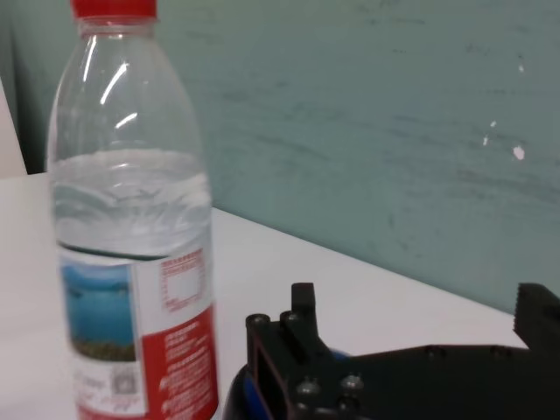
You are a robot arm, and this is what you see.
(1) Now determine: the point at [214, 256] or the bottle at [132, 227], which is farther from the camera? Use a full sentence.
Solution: Of the pair the point at [214, 256] and the bottle at [132, 227], the one farther out is the point at [214, 256].
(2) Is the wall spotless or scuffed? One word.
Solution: Scuffed
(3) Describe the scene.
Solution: A clear plastic bottle with a red cap and a red, white and blue label stands on a white surface, partly filled with clear liquid. Behind it is a worn blue-green wall with chipped spots. Black gripper parts with screws reach in from the bottom and right.
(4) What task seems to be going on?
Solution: The gripper seems to be approaching the bottle, perhaps to grasp it.
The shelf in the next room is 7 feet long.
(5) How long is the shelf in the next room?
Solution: 7 feet
